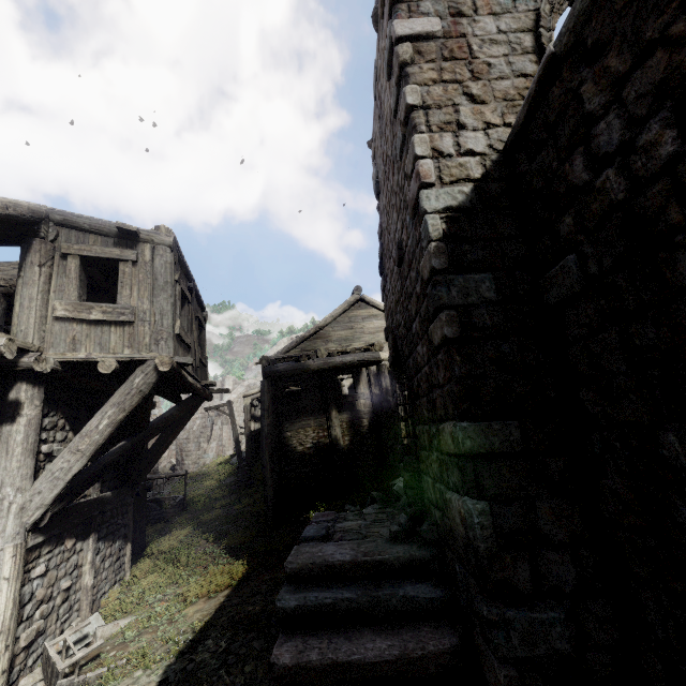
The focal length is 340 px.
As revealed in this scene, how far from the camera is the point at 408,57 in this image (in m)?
4.89

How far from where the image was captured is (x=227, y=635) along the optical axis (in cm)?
588

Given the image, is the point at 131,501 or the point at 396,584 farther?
the point at 131,501

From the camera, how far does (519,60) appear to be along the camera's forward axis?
191 inches

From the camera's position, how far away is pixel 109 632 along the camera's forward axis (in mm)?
6688

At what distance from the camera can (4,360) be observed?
223 inches

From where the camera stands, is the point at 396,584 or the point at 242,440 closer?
the point at 396,584

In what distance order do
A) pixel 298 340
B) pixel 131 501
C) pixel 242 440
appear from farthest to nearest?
pixel 242 440 → pixel 298 340 → pixel 131 501

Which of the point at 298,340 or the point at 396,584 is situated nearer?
the point at 396,584

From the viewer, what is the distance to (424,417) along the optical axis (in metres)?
5.48

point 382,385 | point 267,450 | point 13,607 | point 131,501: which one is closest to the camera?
point 13,607

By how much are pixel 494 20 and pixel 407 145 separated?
226cm

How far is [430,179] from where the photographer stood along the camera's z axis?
4.33 meters

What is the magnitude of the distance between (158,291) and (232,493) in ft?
46.6

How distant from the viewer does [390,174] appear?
22.5 feet

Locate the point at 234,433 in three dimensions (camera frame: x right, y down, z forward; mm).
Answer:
(-6066, 5050, 19125)

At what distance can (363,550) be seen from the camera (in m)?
5.40

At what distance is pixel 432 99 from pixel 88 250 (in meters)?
6.79

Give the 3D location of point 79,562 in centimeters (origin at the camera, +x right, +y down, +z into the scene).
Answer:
(-551, 459, 719)

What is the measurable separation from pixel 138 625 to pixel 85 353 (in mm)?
5495

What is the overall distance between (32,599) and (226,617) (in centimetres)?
319

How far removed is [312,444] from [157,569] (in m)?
6.55

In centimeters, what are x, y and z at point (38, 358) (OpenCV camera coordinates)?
(-521, 27, 586)
